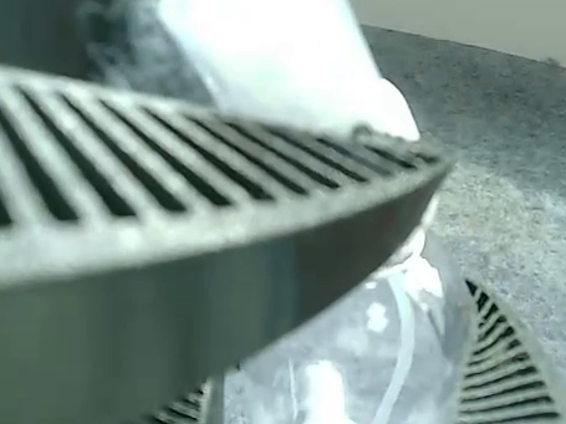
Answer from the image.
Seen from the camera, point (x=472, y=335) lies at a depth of 99 mm.
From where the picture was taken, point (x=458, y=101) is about 374 mm away.
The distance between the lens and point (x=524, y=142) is 340 mm.
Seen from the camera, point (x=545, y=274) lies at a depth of 262 mm.
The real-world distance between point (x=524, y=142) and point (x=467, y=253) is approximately 110 mm.
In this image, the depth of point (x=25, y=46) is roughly 68 mm.
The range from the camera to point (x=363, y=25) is 461 mm.
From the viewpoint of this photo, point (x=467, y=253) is 274 mm away.
